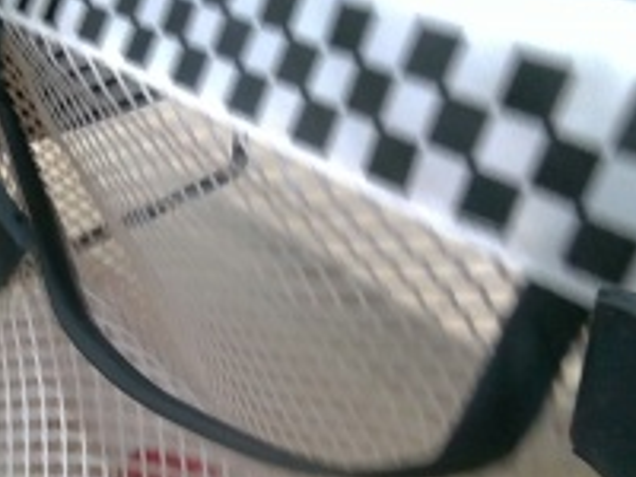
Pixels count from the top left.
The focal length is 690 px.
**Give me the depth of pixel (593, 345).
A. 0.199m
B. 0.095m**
B

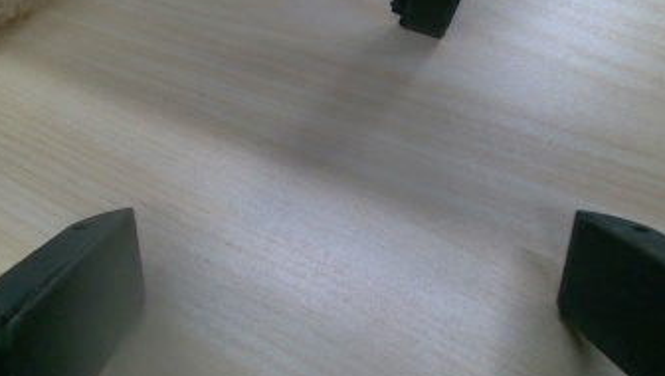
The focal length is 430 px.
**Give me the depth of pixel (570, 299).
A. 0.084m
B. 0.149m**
A

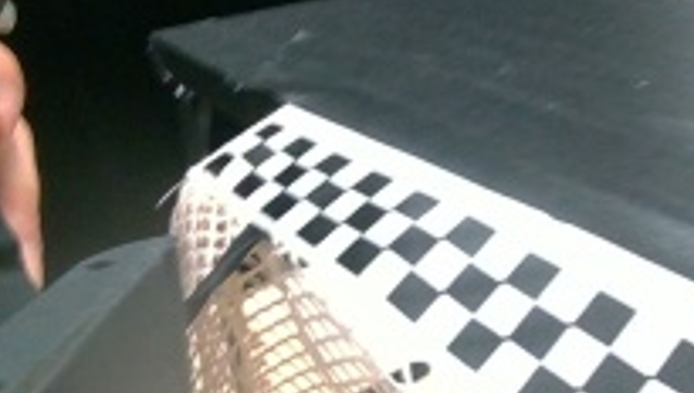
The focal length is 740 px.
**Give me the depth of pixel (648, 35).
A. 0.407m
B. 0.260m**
B

